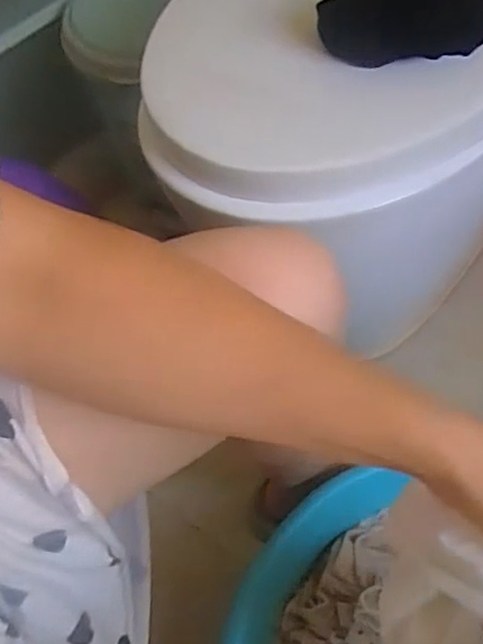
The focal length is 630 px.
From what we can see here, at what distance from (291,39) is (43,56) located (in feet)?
1.681

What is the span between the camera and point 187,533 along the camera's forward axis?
0.811 m

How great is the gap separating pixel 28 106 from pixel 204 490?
61.0 cm

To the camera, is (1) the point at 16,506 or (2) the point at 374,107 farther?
(2) the point at 374,107

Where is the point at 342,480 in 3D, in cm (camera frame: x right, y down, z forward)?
(10.4, 15.5, 62.3)

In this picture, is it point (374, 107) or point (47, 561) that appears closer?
point (47, 561)

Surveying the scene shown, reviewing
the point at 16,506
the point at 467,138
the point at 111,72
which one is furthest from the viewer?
the point at 111,72

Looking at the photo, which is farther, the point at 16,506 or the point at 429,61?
the point at 429,61

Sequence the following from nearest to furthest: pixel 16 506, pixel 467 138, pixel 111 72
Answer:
1. pixel 16 506
2. pixel 467 138
3. pixel 111 72

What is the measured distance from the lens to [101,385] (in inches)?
12.15

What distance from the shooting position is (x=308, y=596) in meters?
0.640

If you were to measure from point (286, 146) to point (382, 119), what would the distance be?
8.2 cm

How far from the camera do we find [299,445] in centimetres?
30.0

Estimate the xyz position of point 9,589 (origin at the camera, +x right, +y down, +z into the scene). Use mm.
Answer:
(-131, 156, 412)

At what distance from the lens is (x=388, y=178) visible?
47.9 centimetres

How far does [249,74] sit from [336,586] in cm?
49.4

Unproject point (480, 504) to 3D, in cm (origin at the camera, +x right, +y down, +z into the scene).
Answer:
(10.4, 7.8, 26.2)

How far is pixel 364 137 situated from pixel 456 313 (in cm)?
49.6

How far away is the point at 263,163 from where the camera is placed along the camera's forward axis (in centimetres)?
48.1

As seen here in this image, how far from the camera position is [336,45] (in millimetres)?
540

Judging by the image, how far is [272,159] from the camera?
1.578ft

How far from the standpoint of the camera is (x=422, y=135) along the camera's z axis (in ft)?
1.562

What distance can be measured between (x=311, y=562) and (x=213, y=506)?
0.182m
